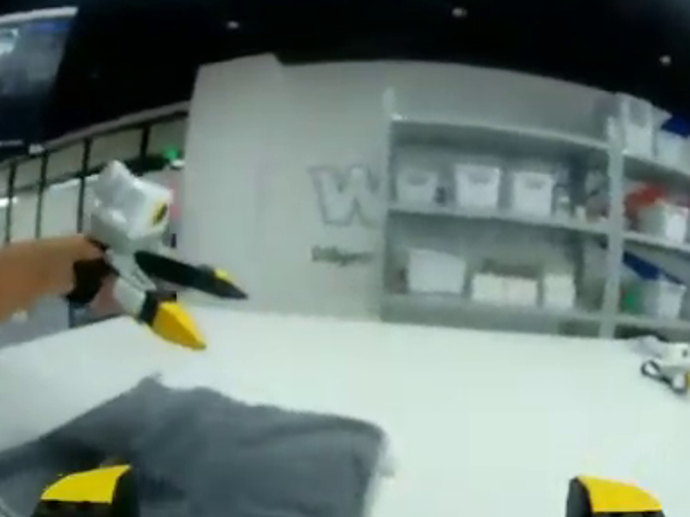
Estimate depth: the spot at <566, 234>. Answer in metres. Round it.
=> Approximately 2.61 m.
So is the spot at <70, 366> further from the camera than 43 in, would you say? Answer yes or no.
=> No.
